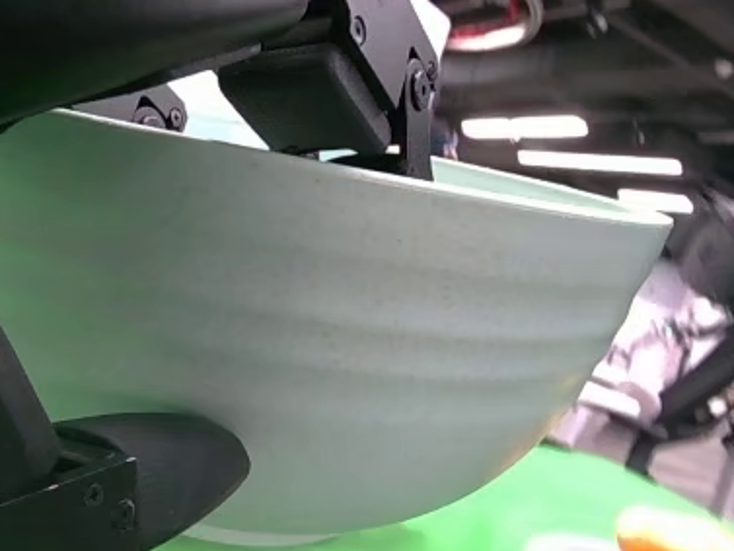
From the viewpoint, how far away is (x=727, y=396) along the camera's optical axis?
188.7 cm

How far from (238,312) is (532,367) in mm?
45

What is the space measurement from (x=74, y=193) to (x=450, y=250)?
0.051 meters

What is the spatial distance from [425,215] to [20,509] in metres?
0.056

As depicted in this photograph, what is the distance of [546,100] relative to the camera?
19.918 ft

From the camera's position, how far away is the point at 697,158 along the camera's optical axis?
19.736 ft

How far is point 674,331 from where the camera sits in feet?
7.917

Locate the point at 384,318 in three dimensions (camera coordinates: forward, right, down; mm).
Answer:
(101, 2, 5)

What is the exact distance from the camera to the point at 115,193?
0.328ft

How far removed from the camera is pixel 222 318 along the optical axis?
0.103m

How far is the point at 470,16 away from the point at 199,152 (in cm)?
565.8

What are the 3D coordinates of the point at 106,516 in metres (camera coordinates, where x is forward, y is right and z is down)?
(0.081, -0.028, 0.025)

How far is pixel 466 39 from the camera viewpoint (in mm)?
5558

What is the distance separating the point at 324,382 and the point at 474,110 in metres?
6.742

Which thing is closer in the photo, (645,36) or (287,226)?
(287,226)

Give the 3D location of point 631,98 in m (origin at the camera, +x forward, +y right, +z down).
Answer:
(5.650, 1.942, -1.307)

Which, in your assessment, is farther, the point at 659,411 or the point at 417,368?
the point at 659,411

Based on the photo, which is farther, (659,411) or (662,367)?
(662,367)

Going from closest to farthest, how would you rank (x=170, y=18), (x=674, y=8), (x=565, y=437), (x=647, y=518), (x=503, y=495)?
(x=170, y=18), (x=647, y=518), (x=503, y=495), (x=565, y=437), (x=674, y=8)

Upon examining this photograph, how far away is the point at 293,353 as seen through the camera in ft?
0.340

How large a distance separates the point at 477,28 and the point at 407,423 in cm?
565.0

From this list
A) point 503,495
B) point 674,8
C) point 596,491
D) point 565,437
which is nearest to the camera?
point 503,495

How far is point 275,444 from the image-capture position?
0.111m
